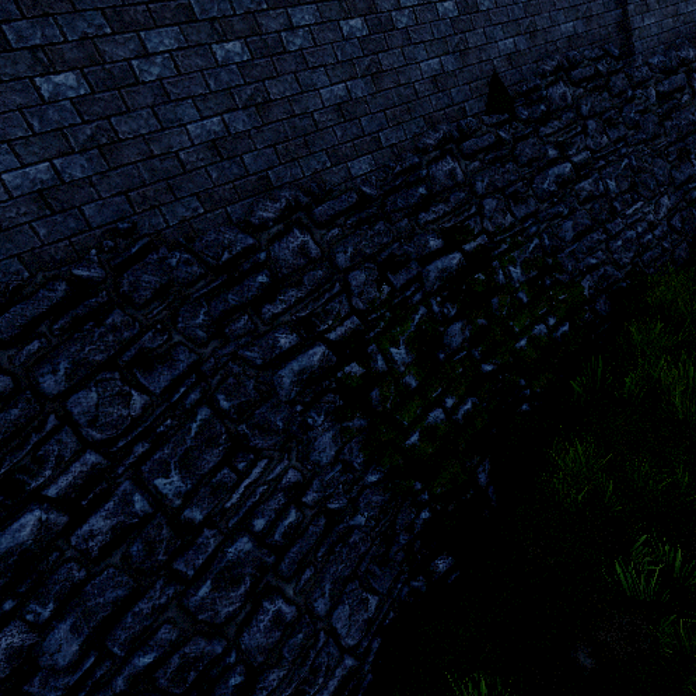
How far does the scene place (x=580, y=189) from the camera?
6773 millimetres

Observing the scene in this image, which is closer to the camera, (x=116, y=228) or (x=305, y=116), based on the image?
(x=116, y=228)

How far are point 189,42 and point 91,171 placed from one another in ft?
4.92

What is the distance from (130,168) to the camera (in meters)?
4.13

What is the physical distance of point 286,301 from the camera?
4.62 metres

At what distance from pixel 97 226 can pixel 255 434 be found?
87.9 inches

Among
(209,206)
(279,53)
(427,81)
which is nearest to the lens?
(209,206)

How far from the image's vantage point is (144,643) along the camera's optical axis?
3.72 meters

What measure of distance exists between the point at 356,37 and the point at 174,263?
3260mm

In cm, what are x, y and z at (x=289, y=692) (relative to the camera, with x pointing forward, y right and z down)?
(399, -53, 319)

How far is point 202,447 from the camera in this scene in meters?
4.11

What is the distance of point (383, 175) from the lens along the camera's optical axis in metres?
5.35

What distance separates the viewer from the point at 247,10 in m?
4.58

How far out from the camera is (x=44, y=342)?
3.75 m

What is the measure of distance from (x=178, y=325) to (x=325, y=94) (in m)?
2.92

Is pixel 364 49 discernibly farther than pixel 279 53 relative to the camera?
Yes

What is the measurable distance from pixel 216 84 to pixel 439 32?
3026 millimetres

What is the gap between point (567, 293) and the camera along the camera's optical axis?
637cm

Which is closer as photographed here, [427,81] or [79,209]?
[79,209]

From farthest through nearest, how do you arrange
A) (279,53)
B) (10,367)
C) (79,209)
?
(279,53) → (79,209) → (10,367)

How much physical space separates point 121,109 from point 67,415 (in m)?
2.59

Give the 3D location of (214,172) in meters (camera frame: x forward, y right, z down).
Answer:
(4.47, -1.23, -1.64)

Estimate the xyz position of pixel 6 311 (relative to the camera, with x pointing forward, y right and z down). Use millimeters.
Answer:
(3733, -2634, -267)
